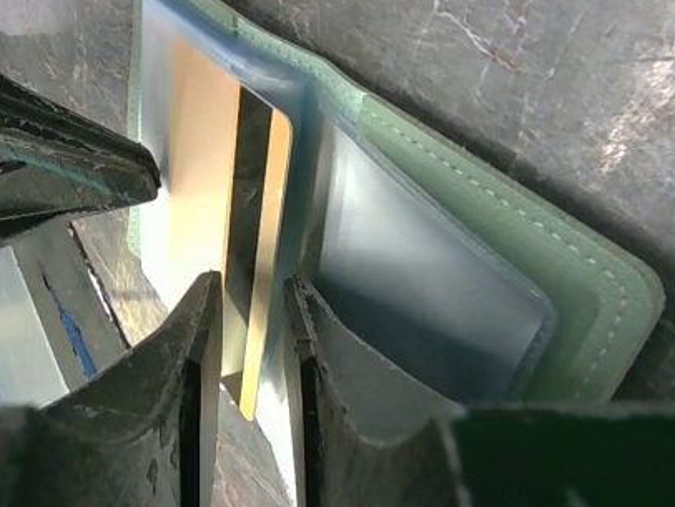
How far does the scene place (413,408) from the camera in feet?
0.26

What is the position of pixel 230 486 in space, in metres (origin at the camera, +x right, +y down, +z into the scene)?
(-0.037, 0.078, 0.222)

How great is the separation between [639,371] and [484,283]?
25 mm

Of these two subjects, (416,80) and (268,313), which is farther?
(268,313)

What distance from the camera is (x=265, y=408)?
6.77 inches

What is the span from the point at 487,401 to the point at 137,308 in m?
0.18

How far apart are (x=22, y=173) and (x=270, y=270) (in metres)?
0.07

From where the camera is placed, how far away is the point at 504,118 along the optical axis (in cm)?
10.1

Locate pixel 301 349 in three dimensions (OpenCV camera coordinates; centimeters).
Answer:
(-0.6, 1.4, 10.0)

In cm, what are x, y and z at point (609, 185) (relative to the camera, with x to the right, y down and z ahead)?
(3.6, -0.9, 9.1)

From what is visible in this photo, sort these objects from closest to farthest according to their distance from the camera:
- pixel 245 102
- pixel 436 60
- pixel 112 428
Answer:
pixel 112 428 < pixel 436 60 < pixel 245 102

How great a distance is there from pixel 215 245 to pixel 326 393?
86 millimetres

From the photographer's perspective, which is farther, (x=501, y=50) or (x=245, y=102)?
(x=245, y=102)

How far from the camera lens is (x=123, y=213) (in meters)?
0.24

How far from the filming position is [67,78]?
26.6 cm

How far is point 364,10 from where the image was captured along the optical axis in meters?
0.12

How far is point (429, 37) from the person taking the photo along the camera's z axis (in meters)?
0.11

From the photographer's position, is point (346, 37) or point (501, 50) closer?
point (501, 50)

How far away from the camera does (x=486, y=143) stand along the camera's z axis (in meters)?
0.10

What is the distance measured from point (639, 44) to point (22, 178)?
5.69 inches

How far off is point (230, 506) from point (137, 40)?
159mm

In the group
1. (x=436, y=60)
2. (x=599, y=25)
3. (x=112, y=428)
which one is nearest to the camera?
(x=112, y=428)

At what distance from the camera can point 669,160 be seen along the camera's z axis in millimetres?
85
